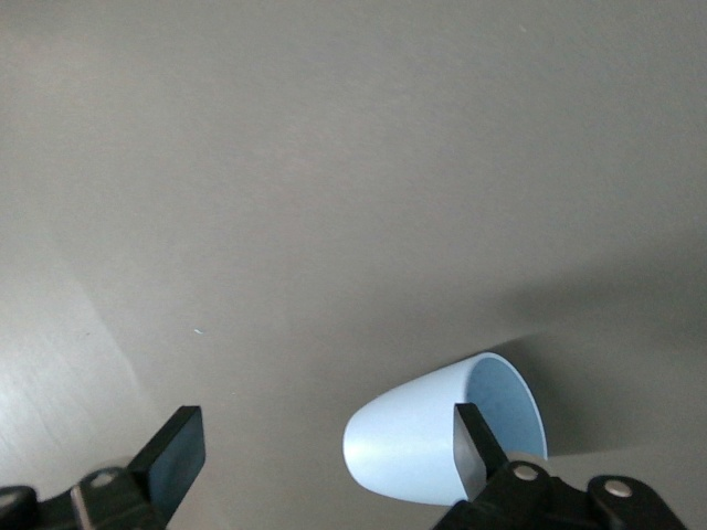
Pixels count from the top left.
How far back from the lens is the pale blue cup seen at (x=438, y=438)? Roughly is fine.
210 mm

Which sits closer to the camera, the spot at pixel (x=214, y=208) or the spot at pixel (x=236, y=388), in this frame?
the spot at pixel (x=214, y=208)

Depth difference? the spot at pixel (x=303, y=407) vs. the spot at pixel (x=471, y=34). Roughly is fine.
147 mm

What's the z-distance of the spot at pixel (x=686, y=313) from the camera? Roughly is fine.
202 mm

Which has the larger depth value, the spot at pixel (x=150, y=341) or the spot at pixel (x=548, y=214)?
the spot at pixel (x=150, y=341)

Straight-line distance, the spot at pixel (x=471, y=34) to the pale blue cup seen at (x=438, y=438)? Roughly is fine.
198 mm

